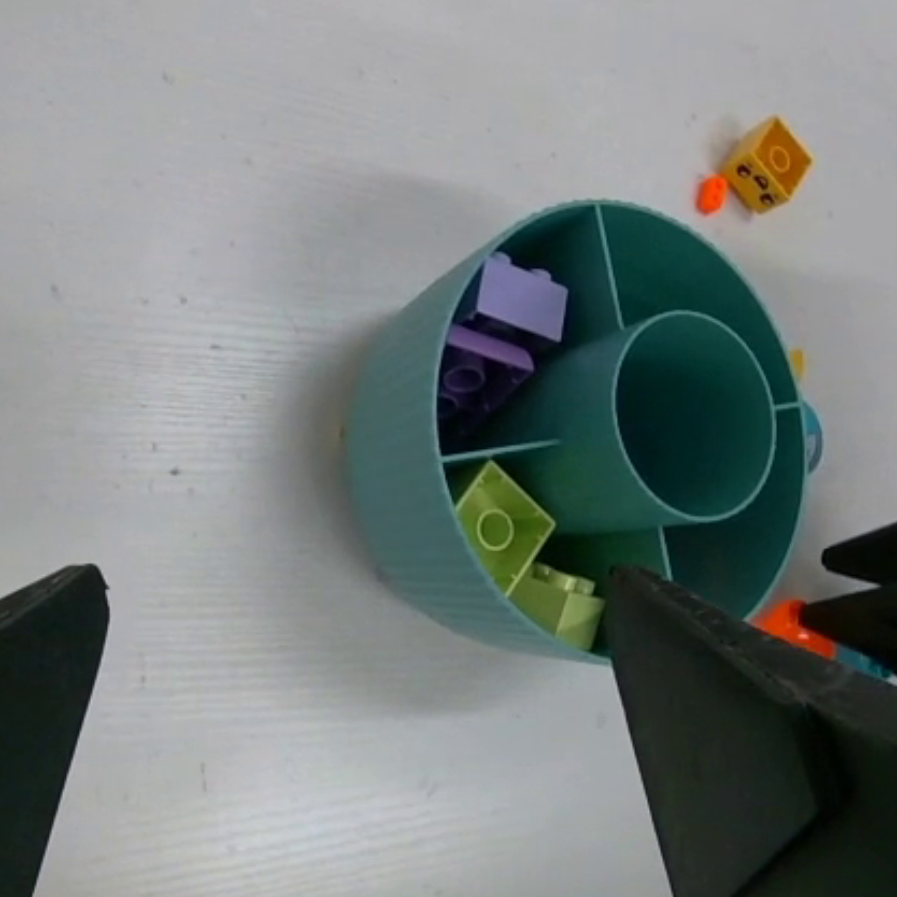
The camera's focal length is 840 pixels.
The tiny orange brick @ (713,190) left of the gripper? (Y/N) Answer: N.
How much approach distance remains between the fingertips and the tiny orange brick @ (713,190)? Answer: Roughly 28.9cm.
